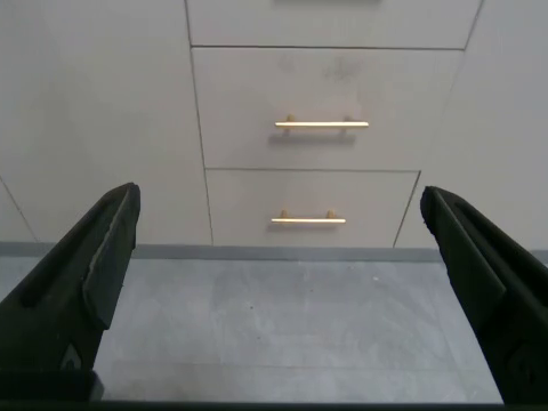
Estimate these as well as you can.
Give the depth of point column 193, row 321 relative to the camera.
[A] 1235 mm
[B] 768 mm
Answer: B
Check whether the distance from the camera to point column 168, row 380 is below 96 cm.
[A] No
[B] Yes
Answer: B
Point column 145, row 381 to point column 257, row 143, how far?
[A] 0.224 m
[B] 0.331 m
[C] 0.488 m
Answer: C
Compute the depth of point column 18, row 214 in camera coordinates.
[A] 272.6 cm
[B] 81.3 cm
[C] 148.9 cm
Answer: B
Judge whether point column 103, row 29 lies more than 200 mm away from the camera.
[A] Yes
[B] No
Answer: A
